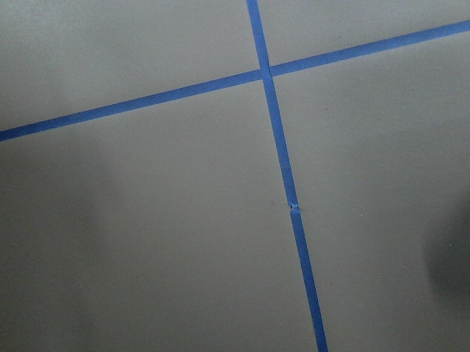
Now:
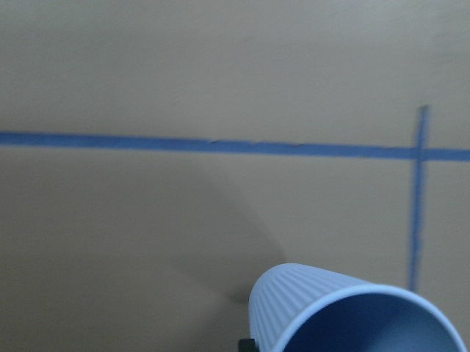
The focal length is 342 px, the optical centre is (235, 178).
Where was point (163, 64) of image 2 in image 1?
out of view
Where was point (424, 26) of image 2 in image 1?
out of view
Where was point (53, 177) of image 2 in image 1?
[402, 70]
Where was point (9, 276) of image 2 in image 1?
[385, 152]
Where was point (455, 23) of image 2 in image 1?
out of view
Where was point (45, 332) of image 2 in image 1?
[420, 188]
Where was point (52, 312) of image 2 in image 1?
[422, 172]
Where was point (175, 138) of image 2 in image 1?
out of view
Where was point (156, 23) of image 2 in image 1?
out of view
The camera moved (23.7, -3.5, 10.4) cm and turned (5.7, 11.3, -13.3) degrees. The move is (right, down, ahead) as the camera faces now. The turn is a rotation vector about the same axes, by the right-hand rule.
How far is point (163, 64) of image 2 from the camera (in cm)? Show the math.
Same point in image 1: out of view, so can't triangulate
Estimated depth ≈ 25.5 cm
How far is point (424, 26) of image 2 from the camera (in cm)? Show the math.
Same point in image 1: out of view, so can't triangulate
Estimated depth ≈ 27.7 cm
